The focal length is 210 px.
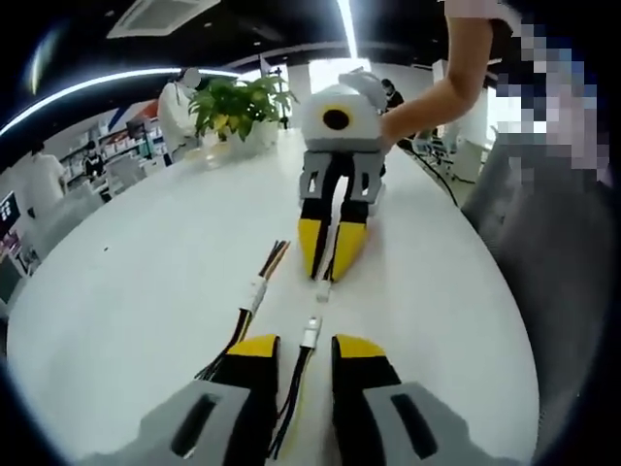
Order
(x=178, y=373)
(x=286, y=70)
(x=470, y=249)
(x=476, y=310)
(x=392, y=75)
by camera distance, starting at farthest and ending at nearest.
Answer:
(x=286, y=70), (x=392, y=75), (x=470, y=249), (x=476, y=310), (x=178, y=373)

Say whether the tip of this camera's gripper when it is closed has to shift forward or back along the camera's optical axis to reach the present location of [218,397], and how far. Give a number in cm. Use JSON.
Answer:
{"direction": "back", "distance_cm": 7.7}

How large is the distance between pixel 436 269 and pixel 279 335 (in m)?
0.152

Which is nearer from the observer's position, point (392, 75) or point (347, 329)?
point (347, 329)

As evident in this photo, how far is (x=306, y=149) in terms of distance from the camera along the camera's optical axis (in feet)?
2.272

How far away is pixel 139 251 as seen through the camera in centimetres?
22.9

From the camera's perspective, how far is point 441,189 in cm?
33.3

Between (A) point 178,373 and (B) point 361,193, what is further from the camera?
(B) point 361,193

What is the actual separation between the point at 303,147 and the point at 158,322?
2.463 ft

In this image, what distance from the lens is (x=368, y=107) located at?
146 mm

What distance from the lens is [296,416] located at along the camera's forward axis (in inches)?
3.29

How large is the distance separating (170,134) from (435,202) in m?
1.576

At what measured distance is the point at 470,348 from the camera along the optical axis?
0.099m

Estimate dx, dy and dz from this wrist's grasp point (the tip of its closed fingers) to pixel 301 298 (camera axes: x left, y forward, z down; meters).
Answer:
(0.004, 0.034, -0.005)

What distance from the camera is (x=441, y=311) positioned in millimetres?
131

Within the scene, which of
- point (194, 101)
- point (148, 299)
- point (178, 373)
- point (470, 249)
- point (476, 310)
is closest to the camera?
point (178, 373)

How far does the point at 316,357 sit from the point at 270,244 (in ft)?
0.448

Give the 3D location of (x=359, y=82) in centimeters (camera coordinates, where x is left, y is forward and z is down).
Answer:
(-4.8, 14.9, -15.3)

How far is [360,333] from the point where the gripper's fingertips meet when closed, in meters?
0.040

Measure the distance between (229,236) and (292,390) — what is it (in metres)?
0.196

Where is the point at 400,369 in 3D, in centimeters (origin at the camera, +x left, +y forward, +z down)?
(-5.7, 10.1, 8.0)

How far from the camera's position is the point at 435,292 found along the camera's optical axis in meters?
0.147

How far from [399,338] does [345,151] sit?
0.576 ft

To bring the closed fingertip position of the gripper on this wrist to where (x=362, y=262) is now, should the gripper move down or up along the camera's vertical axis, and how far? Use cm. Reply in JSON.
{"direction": "up", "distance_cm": 3.1}

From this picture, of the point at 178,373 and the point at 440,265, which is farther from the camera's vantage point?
the point at 440,265

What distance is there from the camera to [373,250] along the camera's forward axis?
20.0cm

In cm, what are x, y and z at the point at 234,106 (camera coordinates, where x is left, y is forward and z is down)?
(23.6, 51.1, -42.4)
